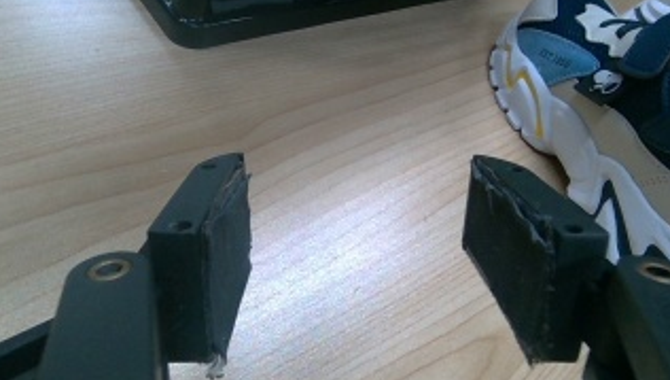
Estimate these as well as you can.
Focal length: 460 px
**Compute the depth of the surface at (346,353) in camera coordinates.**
154 millimetres

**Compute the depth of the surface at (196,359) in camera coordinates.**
82 millimetres

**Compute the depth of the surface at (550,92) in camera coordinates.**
241 millimetres

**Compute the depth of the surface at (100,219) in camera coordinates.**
155 millimetres

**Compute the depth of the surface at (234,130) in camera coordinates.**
197 millimetres

